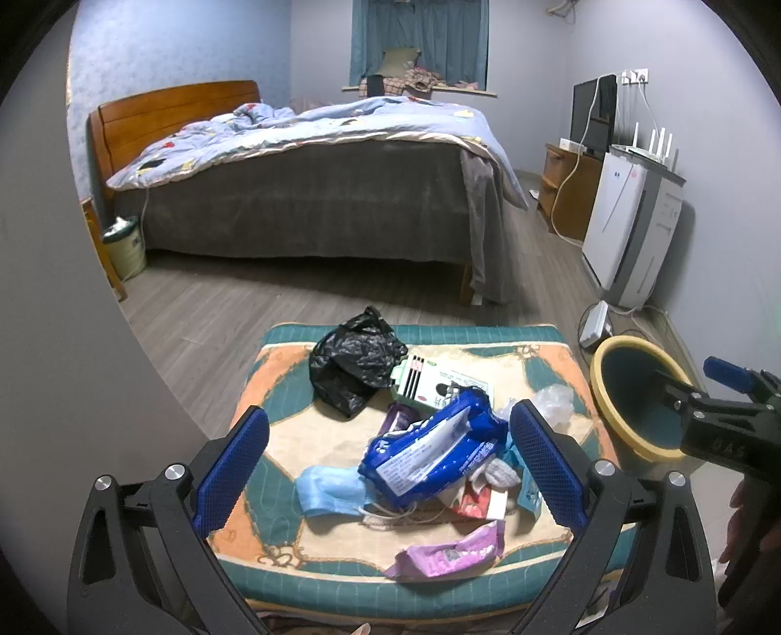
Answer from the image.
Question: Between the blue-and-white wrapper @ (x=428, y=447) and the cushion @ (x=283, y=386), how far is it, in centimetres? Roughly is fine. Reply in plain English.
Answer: The cushion @ (x=283, y=386) and the blue-and-white wrapper @ (x=428, y=447) are 23 cm apart.

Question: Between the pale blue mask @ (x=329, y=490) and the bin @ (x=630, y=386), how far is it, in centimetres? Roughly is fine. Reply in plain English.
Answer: The bin @ (x=630, y=386) and the pale blue mask @ (x=329, y=490) are 59 cm apart.

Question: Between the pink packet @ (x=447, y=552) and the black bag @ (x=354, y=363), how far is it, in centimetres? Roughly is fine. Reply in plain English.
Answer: The black bag @ (x=354, y=363) and the pink packet @ (x=447, y=552) are 26 cm apart.

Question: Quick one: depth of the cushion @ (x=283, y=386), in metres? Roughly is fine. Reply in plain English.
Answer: Relative to the camera, the cushion @ (x=283, y=386) sits at a depth of 0.40 m.

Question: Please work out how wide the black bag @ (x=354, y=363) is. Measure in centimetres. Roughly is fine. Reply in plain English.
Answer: The breadth of the black bag @ (x=354, y=363) is about 14 cm.

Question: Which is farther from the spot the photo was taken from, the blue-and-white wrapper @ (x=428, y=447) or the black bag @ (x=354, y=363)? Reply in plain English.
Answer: Ranking the blue-and-white wrapper @ (x=428, y=447) and the black bag @ (x=354, y=363) by depth, the farther comes out as the black bag.

